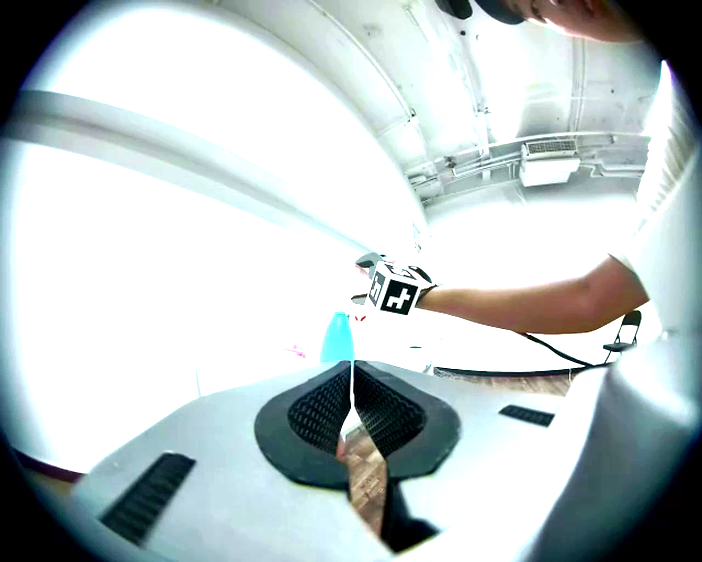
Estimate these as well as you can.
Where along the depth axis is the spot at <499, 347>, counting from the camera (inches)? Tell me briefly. About 69.4 inches.
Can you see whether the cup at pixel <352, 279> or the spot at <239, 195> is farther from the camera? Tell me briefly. I'd go with the spot at <239, 195>.
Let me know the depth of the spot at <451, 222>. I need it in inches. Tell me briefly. That's 96.8 inches.
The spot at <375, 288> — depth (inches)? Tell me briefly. 10.9 inches or so.
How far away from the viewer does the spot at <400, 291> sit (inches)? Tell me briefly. I'd say 9.8 inches.
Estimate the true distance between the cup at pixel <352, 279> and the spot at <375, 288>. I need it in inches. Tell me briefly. Roughly 4.4 inches in a straight line.
